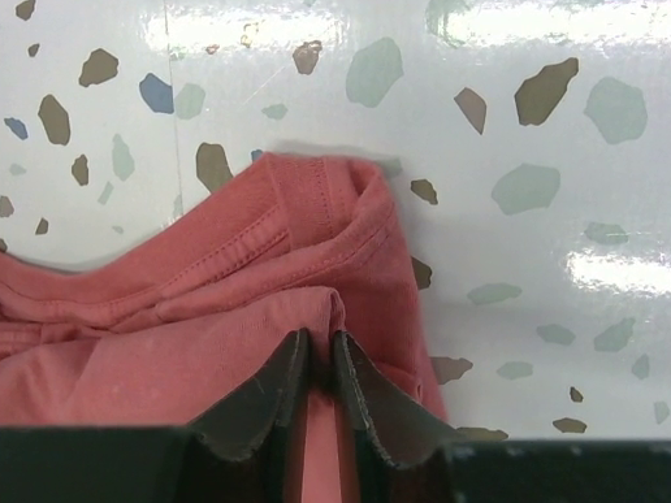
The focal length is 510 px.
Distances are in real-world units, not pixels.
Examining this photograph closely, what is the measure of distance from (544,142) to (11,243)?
0.22m

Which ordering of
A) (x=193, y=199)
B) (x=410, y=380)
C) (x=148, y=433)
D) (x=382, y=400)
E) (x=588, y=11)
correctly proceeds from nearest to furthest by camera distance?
1. (x=148, y=433)
2. (x=382, y=400)
3. (x=588, y=11)
4. (x=410, y=380)
5. (x=193, y=199)

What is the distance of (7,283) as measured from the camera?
0.23m

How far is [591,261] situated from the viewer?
15.7 centimetres

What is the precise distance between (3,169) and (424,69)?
0.587 ft

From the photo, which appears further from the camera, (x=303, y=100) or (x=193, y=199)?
(x=193, y=199)

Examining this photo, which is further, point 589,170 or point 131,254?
point 131,254

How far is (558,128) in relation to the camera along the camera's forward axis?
0.15 m

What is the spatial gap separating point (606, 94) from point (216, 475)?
0.479ft

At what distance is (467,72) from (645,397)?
117mm

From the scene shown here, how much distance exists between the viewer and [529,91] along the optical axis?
0.15m

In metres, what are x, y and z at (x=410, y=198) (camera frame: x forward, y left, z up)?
(0.168, -0.024, 0.017)

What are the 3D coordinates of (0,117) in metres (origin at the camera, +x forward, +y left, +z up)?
(0.207, 0.137, 0.055)

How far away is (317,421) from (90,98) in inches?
5.73

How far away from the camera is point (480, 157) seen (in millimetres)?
158

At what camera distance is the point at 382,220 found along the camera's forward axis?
0.527 feet

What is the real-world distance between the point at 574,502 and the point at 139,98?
0.19 m

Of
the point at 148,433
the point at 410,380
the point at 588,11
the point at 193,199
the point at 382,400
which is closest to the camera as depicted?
the point at 148,433

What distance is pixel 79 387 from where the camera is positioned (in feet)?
0.62

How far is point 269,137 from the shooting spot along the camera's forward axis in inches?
6.93

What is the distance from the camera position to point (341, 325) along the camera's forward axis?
15.7 centimetres

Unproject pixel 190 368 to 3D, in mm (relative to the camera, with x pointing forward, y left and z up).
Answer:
(172, 50, -40)

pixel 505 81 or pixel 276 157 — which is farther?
pixel 276 157
